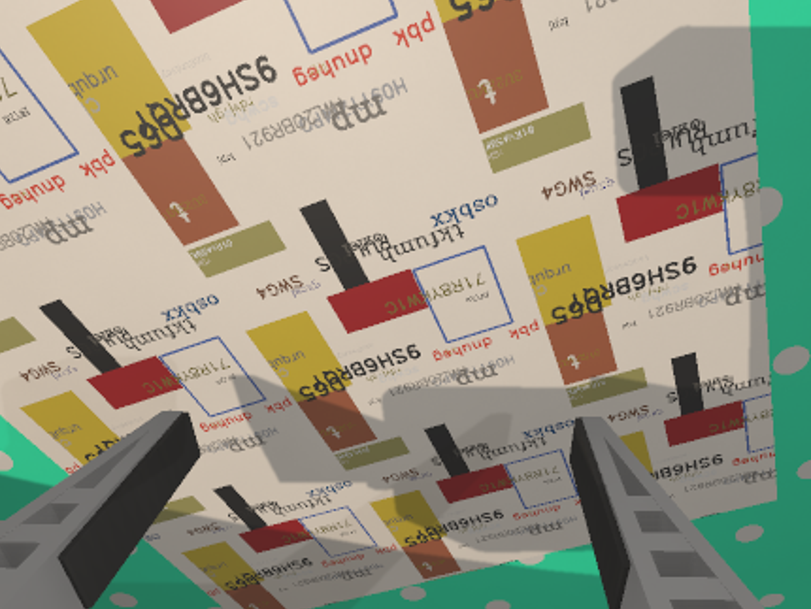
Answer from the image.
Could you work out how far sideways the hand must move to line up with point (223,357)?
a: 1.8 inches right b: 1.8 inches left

b

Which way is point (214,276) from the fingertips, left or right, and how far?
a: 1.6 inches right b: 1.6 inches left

b

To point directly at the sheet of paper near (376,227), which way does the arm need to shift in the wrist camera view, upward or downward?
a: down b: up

b

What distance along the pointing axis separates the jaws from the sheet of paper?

0.7 inches

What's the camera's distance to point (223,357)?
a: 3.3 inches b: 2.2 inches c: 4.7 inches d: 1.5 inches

c

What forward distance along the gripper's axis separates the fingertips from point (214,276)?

0.7 inches

